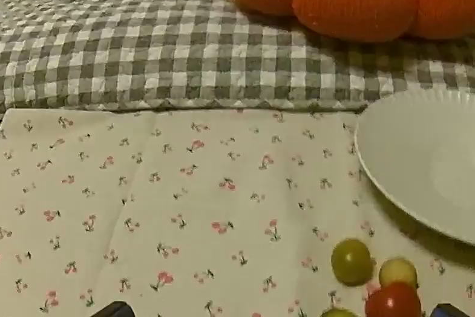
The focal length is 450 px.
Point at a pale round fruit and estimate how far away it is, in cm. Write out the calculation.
Pixel: (397, 270)
Edge pixels: (379, 271), (416, 272)
Span in pixels = √((416 - 379)² + (272 - 271)²) = 37 px
Physical span ≈ 2.6 cm
Distance = focal length × physical span / span in pixels = 450 × 2.6 / 37 = 31.6 cm
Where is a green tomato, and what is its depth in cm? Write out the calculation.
Pixel: (350, 257)
Edge pixels: (345, 239), (357, 285)
Span in pixels = √((357 - 345)² + (285 - 239)²) = 48 px
Physical span ≈ 3.3 cm
Distance = focal length × physical span / span in pixels = 450 × 3.3 / 48 = 30.9 cm
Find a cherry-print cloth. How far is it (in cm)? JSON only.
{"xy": [205, 218], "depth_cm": 36.0}
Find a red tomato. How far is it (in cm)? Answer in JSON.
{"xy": [394, 308], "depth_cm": 27.4}
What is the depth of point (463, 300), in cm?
30.5
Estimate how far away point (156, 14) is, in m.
0.48
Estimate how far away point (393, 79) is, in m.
0.46
